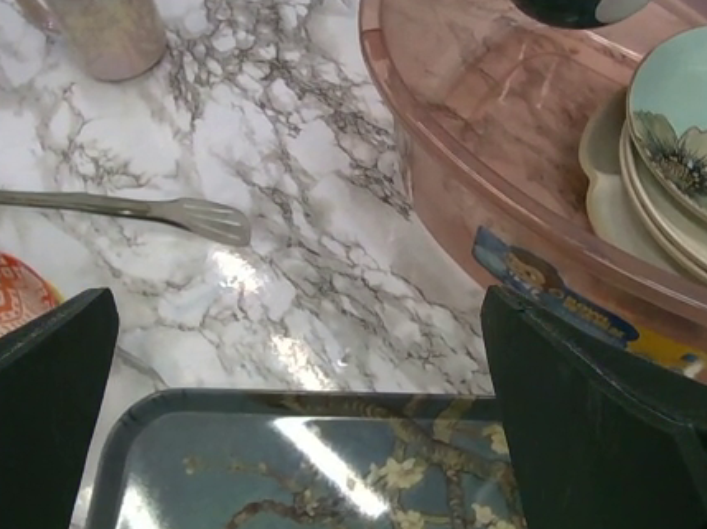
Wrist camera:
Query: does point x=295, y=223 sit closer to the lens than point x=147, y=518 does
Result: No
Query: Along the viewing direction, how far away is point x=683, y=257? (in centimeters) Reply in plain English.
Result: The picture puts point x=683, y=257 at a depth of 41.0 cm.
Query: Is the gap between the camera and point x=271, y=53 smaller than 110 cm?
Result: Yes
Query: distance camera point x=582, y=106
(in centimeters) Reply in plain English.
Result: The camera sees point x=582, y=106 at a depth of 53.8 cm.
Query: Estimate the distance from the camera to point x=71, y=102. (in centimeters) Reply in plain English.
Result: In camera coordinates, point x=71, y=102 has a depth of 56.3 cm.
